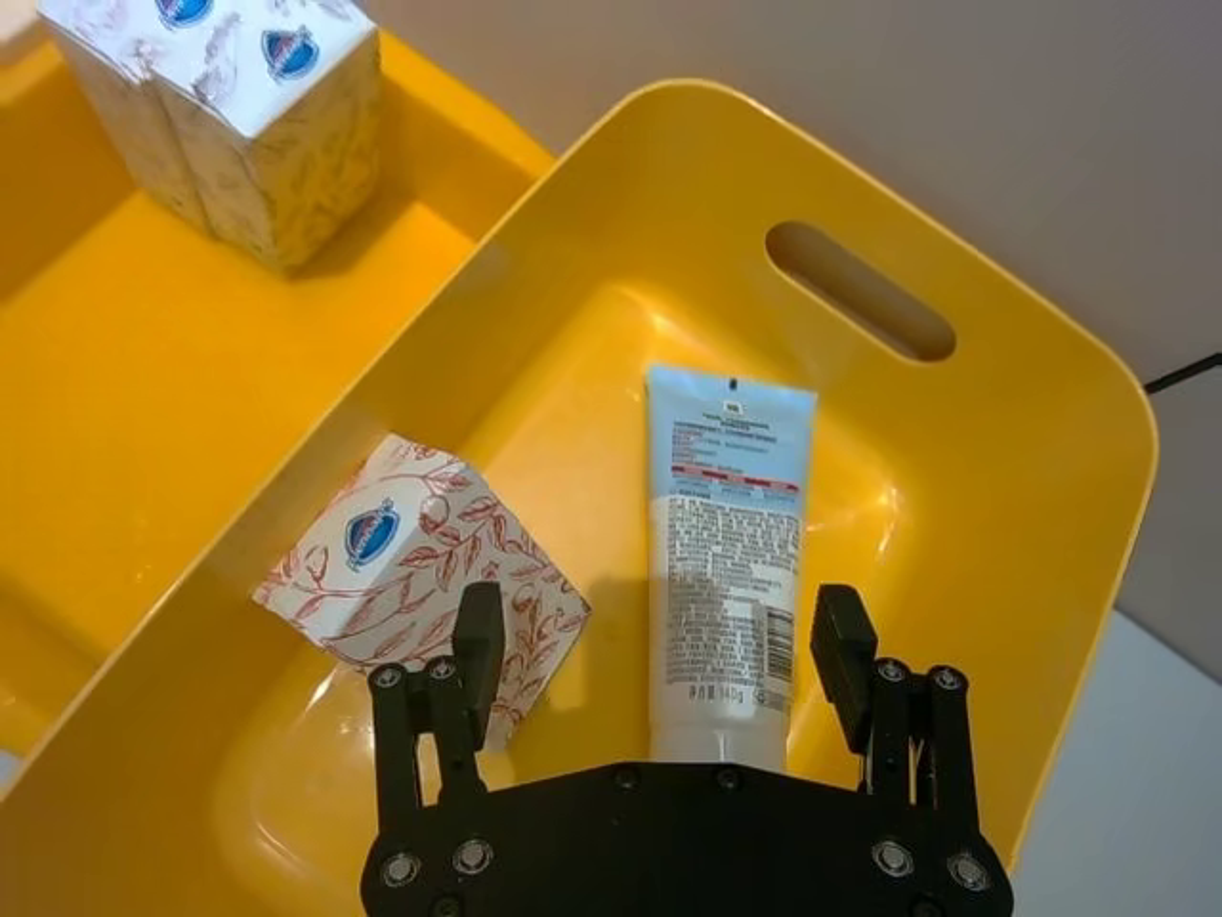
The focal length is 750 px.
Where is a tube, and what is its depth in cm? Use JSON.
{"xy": [728, 438], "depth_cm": 31.8}
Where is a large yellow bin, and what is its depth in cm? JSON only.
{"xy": [201, 784], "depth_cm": 24.1}
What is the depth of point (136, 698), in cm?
18.0
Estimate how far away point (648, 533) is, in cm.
31.6
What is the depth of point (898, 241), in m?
0.250
